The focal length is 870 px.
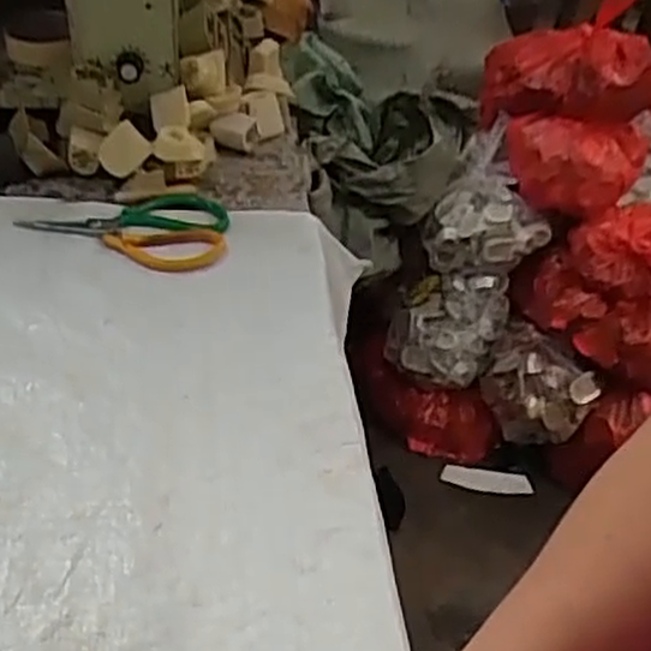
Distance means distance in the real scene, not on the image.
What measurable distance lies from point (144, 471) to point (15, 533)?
0.101 metres

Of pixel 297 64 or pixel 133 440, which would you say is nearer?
pixel 133 440

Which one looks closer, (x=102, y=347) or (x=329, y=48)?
(x=102, y=347)

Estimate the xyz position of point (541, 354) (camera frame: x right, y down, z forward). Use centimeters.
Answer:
(36.2, 5.6, 153.1)

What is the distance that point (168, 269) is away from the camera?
78.3cm

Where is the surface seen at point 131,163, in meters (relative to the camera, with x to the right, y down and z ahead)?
(-0.188, -0.153, 0.847)

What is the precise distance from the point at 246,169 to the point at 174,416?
13.51 inches

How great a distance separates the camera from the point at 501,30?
6.010 ft

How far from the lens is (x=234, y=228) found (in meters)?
0.827

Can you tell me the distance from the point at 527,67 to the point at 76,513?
1210mm

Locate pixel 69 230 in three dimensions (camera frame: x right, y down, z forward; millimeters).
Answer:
(-239, -87, 806)

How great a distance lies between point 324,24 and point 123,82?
83.1cm

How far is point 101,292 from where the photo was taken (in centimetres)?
74.3

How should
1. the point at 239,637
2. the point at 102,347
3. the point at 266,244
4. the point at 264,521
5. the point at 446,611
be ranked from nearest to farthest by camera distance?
the point at 239,637
the point at 264,521
the point at 102,347
the point at 266,244
the point at 446,611

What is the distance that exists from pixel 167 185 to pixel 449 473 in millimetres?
905

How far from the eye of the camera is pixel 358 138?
4.908ft

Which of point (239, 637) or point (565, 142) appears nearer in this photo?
point (239, 637)

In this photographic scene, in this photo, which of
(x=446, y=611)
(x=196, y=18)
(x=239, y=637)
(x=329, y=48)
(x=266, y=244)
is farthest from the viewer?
(x=329, y=48)

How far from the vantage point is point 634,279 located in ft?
4.818

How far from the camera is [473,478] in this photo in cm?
157.7

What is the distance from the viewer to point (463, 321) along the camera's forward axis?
153.9 cm

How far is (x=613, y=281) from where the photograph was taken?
1.468 metres

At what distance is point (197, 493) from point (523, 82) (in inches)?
44.30
